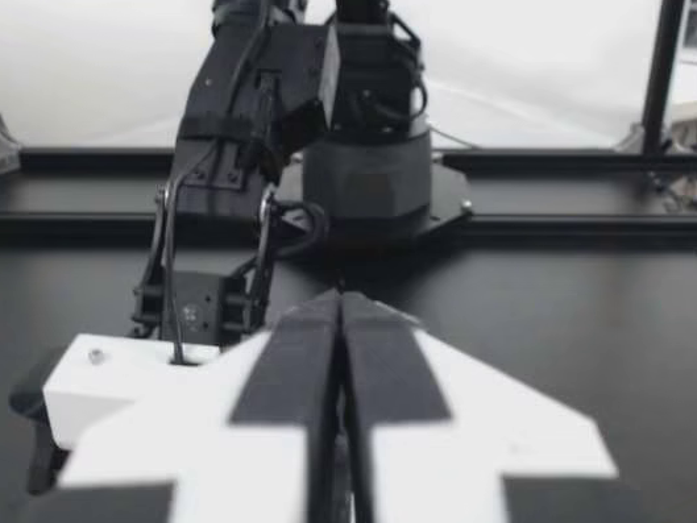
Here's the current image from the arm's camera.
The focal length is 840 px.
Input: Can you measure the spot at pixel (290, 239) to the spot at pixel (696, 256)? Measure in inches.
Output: approximately 13.9 in
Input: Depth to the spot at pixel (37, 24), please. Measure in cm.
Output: approximately 88.2 cm
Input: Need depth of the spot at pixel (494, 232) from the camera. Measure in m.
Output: approximately 0.766 m
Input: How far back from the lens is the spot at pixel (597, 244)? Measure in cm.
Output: approximately 75.0 cm
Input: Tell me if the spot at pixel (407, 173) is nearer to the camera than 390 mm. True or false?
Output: false
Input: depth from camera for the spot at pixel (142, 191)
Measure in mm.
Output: approximately 855 mm
